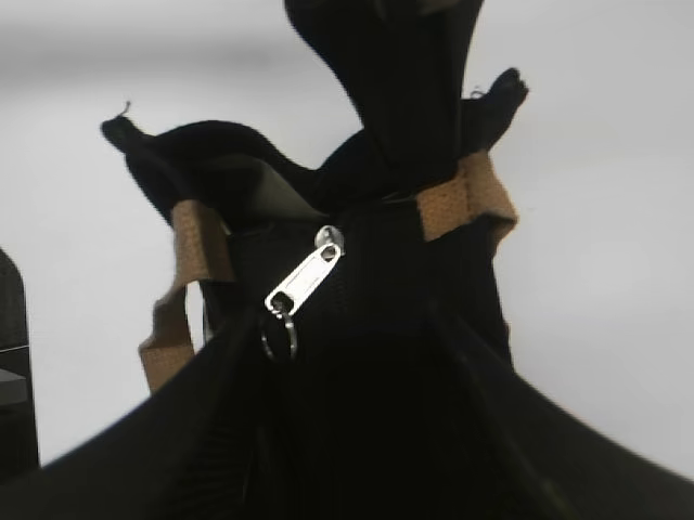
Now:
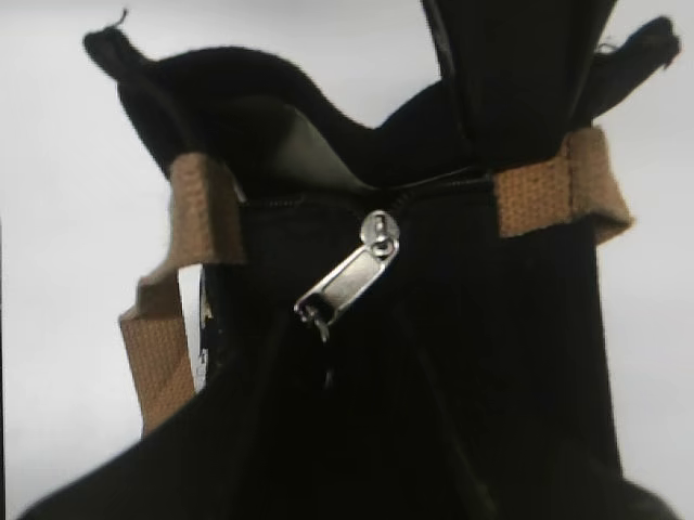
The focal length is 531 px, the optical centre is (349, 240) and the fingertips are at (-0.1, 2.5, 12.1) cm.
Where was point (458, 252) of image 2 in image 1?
[393, 252]
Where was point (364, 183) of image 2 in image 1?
[320, 212]
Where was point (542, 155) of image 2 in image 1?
[446, 176]
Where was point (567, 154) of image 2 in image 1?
[464, 173]
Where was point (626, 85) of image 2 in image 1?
[499, 121]
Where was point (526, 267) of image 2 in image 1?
[444, 258]
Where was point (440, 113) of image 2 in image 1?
[367, 152]
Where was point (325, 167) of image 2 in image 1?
[290, 204]
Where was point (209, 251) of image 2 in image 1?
[204, 270]
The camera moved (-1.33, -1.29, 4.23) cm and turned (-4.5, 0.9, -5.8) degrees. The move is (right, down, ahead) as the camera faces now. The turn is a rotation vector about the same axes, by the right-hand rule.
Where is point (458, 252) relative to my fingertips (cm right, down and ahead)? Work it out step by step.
Match in image 1: (393, 252)
Lens distortion: small
Corrected for the turn = (393, 252) rotated by (4.5, -0.9, 5.8) degrees = (385, 214)
Shift in x = 385 - 458 = -73 px
Pixels from centre = 385 - 349 = 36 px
Depth = (focal length * move right - pixels from centre * move ahead) / shift = (531 * (-1.33) - 36 * 4.23) / (-73) = (-706.23 - 152.28) / (-73) = -858.51 / (-73) = 11.8 cm
Right of the camera = (x - centre x) * depth / focal length = (458 - 349) * 11.8 / 531 = 2.4 cm
Down from the camera = (y - centre y) * depth / focal length = (252 - 240) * 11.8 / 531 = 0.3 cm
From the fingertips = (right, down, depth) - fingertips = (2.4, 0.3, 11.8) - (-0.1, 2.5, 12.1) = (2.5, -2.2, -0.3) cm
Is that point where the fingertips would close? no
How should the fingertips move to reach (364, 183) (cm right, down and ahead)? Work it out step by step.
Match in image 1: (320, 212)
Lens distortion: small
Corrected for the turn = (320, 212) rotated by (4.5, -0.9, 5.8) degrees = (317, 167)
Shift in x = 317 - 364 = -47 px
Pixels from centre = 317 - 349 = -32 px
Depth = (focal length * move right - pixels from centre * move ahead) / shift = (531 * (-1.33) - (-32) * 4.23) / (-47) = (-706.23 - (-135.36)) / (-47) = -570.87 / (-47) = 12.1 cm
Right of the camera = (x - centre x) * depth / focal length = (364 - 349) * 12.1 / 531 = 0.3 cm
Down from the camera = (y - centre y) * depth / focal length = (183 - 240) * 12.1 / 531 = -1.3 cm
From the fingertips = (right, down, depth) - fingertips = (0.3, -1.3, 12.1) - (-0.1, 2.5, 12.1) = (0.4, -3.8, 0.0) cm
Is that point where the fingertips would close? no
